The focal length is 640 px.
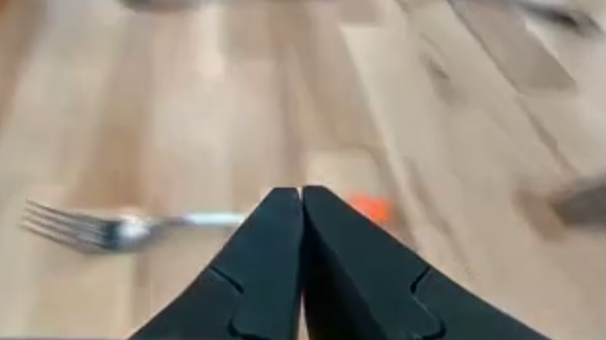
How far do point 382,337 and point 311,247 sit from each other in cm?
2.4

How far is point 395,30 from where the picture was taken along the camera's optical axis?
458mm

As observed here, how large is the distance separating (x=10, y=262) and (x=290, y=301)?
0.263 m

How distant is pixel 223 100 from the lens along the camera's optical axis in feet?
1.283

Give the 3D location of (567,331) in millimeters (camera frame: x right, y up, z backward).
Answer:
(106, -64, -271)

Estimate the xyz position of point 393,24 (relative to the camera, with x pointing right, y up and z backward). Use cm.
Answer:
(6.6, 10.8, -46.6)

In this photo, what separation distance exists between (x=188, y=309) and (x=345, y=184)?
0.272 meters

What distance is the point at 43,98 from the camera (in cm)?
39.2

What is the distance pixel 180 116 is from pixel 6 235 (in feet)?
0.400

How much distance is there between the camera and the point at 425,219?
31.7 centimetres

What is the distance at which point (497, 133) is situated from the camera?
36.9 centimetres

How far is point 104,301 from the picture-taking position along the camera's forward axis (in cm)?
27.7

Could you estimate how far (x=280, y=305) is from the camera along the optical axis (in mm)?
67

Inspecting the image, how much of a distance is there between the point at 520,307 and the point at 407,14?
0.864 ft

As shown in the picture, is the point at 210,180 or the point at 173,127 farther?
the point at 173,127

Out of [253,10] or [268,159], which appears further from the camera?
[253,10]

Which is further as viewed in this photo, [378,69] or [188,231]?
[378,69]

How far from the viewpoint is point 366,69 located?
0.419 m

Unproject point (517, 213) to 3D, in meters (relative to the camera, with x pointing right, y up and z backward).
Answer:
(0.103, -0.020, -0.321)

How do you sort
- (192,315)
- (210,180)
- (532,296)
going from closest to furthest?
(192,315), (532,296), (210,180)

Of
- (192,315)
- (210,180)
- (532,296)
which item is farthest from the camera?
(210,180)

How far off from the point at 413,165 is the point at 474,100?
7.5 cm

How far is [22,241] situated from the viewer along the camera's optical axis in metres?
0.301
